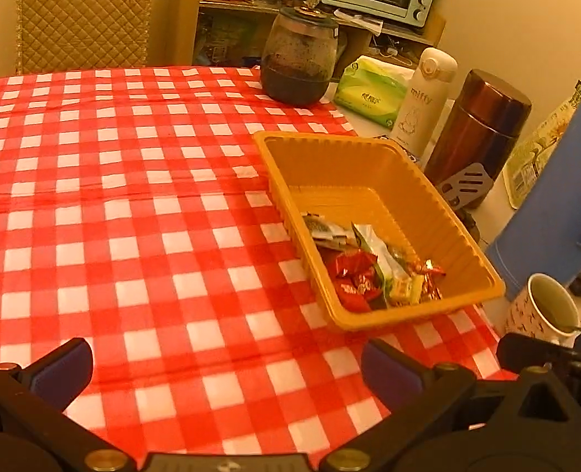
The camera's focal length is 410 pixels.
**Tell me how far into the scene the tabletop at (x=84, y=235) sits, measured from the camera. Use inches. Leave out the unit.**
15.1

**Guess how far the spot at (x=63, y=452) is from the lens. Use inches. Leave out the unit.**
2.2

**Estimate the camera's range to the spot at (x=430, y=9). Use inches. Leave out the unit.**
52.5

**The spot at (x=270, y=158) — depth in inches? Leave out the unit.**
17.5

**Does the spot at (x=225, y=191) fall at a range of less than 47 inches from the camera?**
yes

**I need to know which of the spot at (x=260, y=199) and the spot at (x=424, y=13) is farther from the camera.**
spot at (x=424, y=13)

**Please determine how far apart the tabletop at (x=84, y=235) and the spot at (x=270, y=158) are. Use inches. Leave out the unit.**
8.4

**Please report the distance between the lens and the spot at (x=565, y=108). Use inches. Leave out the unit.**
25.4

